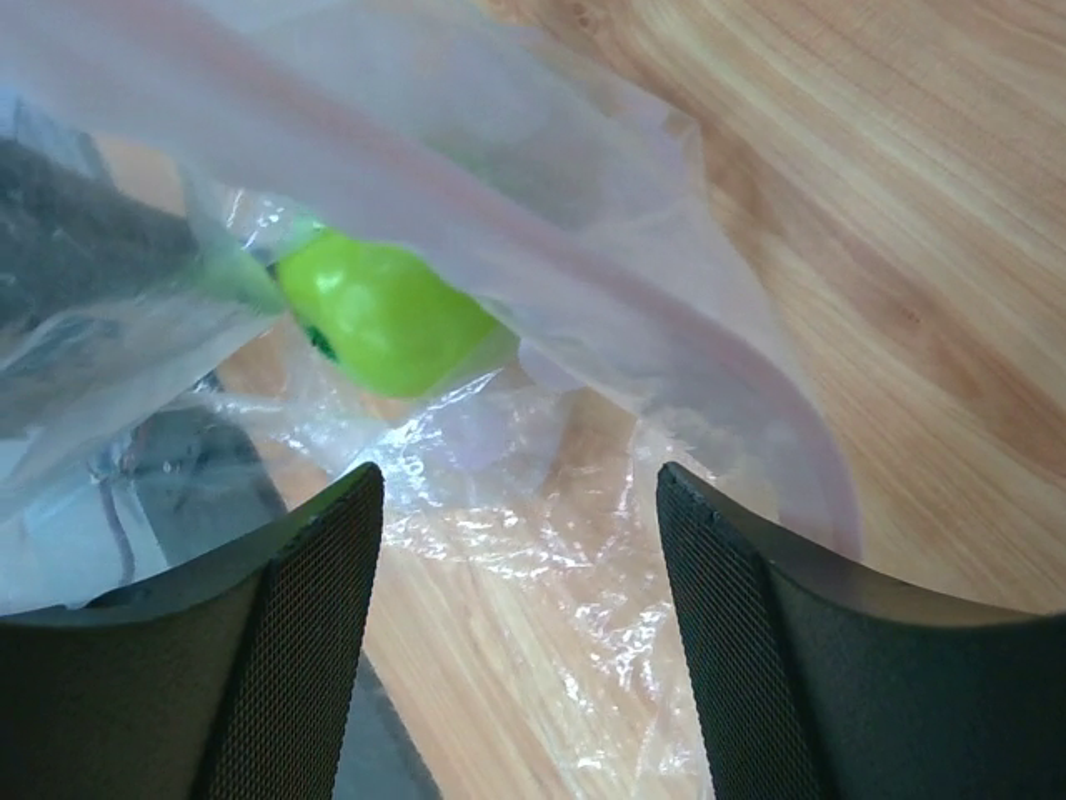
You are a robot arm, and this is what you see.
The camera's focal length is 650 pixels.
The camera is 189 mm above the work surface.
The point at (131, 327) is 106 mm above the work surface.
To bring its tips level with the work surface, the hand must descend 72 mm.
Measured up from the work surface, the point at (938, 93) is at 0 mm.
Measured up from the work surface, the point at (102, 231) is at 115 mm.
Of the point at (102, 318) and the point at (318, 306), the point at (102, 318) is higher.
